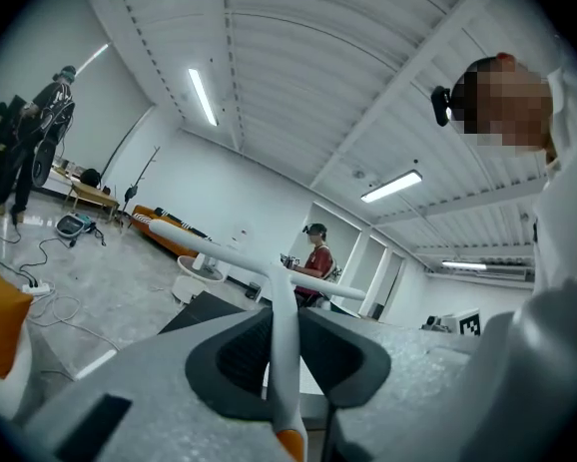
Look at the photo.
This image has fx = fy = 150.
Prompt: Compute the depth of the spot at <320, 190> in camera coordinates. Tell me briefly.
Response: The depth of the spot at <320, 190> is 351.4 cm.

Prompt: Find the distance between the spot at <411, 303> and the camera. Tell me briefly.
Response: In this image, the depth of the spot at <411, 303> is roughly 394.8 cm.

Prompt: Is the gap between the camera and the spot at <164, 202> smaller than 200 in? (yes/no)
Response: Yes

